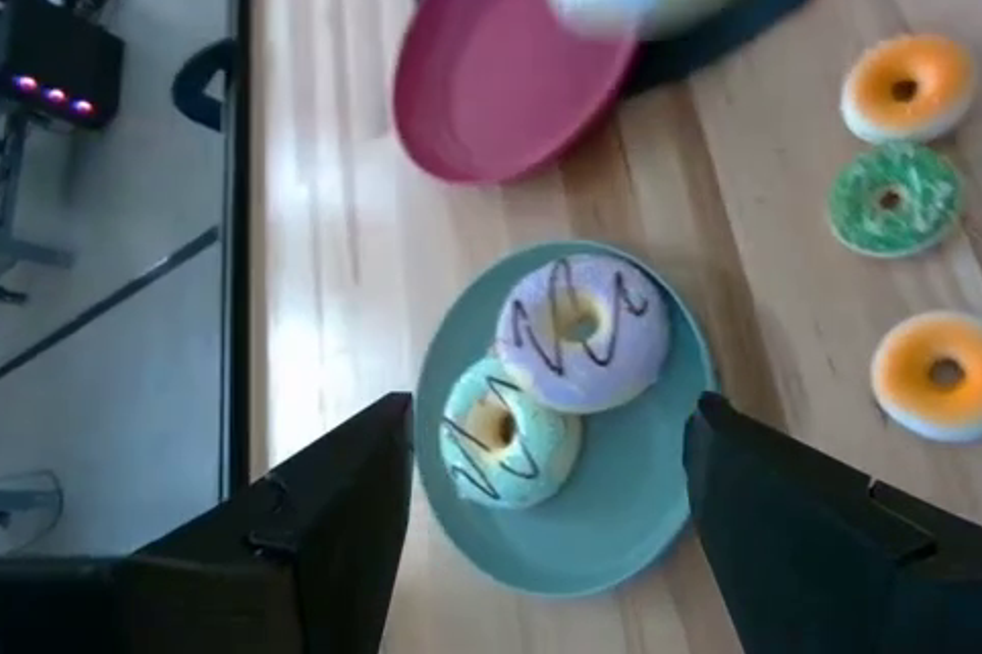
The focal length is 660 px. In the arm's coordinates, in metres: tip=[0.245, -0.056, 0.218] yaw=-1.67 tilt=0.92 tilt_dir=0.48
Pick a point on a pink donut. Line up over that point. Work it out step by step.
Pink donut: pixel (579, 331)
Spot straight below the gripper: (830, 517)
Error right in the picture ~ -0.092 m
Error up in the picture ~ 0.090 m
Picture right, in the arm's axes = (cos(yaw), sin(yaw)) = (cos(-1.67), sin(-1.67)) = (-0.099, -0.995)
Picture up, in the arm's axes = (-sin(yaw), cos(yaw)) = (0.995, -0.099)
Move = error right * picture right + error up * picture up = -0.092 * (-0.099, -0.995) + 0.090 * (0.995, -0.099) = (0.099, 0.083) m
Goal = tip + move = (0.245, -0.056) + (0.099, 0.083) = (0.344, 0.027) m
Distance to move = sqrt(0.099**2 + 0.083**2) = 0.129 m
Lined up to begin with (within 0.02 m)? 0.129 >= 0.02, so no
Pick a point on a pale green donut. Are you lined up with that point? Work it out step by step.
Pale green donut: pixel (504, 439)
Spot straight below the gripper: (830, 517)
Error right in the picture ~ -0.156 m
Error up in the picture ~ 0.049 m
Picture right, in the arm's axes = (cos(yaw), sin(yaw)) = (cos(-1.67), sin(-1.67)) = (-0.099, -0.995)
Picture up, in the arm's axes = (-sin(yaw), cos(yaw)) = (0.995, -0.099)
Move = error right * picture right + error up * picture up = -0.156 * (-0.099, -0.995) + 0.049 * (0.995, -0.099) = (0.064, 0.150) m
Goal = tip + move = (0.245, -0.056) + (0.064, 0.150) = (0.309, 0.094) m
Distance to move = sqrt(0.064**2 + 0.150**2) = 0.163 m
Lined up (within 0.02 m)? 0.163 >= 0.02, so no
